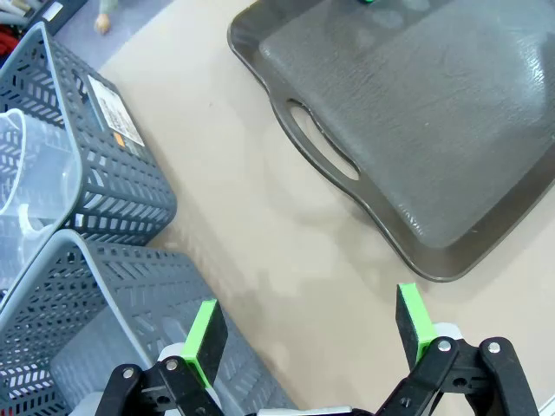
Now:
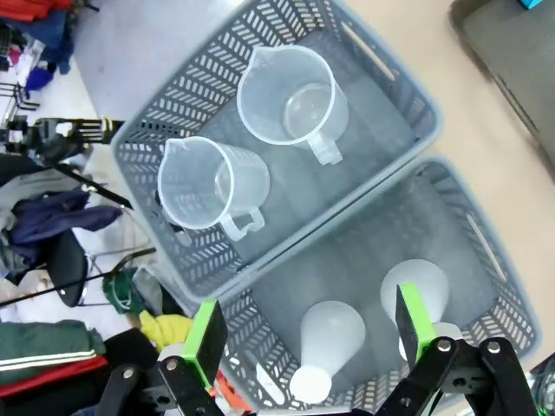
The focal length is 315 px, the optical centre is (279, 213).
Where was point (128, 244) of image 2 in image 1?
hidden
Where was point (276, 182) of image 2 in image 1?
hidden
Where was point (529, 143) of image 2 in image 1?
[353, 198]
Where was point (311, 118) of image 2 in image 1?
hidden
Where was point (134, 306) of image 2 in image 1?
hidden
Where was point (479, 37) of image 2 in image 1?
[281, 52]
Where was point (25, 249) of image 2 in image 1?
out of view
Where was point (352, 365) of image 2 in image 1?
out of view
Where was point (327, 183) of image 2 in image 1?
hidden
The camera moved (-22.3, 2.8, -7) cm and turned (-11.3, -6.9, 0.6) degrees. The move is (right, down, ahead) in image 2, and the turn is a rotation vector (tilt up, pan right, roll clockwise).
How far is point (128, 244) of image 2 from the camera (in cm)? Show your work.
Match in image 1: hidden, so can't triangulate
Depth ≈ 171.3 cm
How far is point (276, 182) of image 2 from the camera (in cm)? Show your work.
Match in image 1: hidden, so can't triangulate
Depth ≈ 40.6 cm
